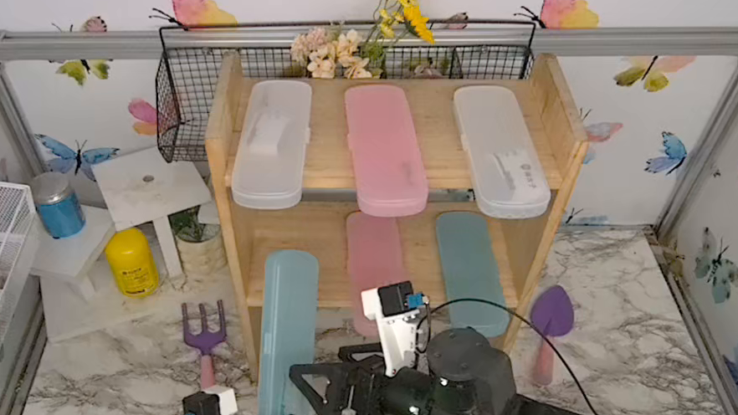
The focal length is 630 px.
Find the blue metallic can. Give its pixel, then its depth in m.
(58, 208), 0.974 m
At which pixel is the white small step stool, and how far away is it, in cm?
(122, 256), 103.8 cm
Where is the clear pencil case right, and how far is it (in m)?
(506, 171), 0.671 m
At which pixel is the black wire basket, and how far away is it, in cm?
(187, 58), 95.4 cm
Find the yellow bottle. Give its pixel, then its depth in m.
(136, 273), 1.060 m
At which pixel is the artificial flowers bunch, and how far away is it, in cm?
(333, 51), 82.9 cm
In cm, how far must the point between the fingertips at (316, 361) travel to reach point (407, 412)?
13.4
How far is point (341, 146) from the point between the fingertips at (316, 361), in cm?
24.5
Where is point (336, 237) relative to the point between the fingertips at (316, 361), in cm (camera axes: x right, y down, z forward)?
2.4, -15.8, 21.7
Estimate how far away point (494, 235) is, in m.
0.94
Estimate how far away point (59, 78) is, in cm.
102.3
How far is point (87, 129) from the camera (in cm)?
109.6
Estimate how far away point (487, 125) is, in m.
0.74
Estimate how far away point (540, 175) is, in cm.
66.8
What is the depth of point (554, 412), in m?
0.57
